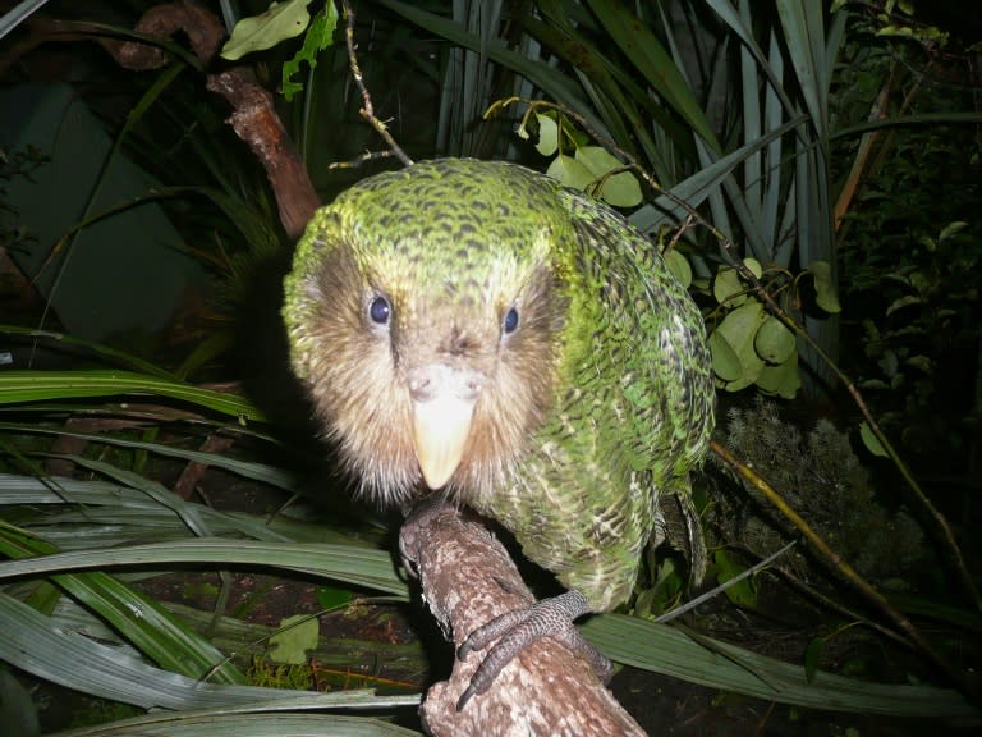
- What's the green parrot's width (centimetres)?
- About 23.0 cm.
- Find the distance between the green parrot and the camera. In centimetres, please.
- Around 42.9 cm.
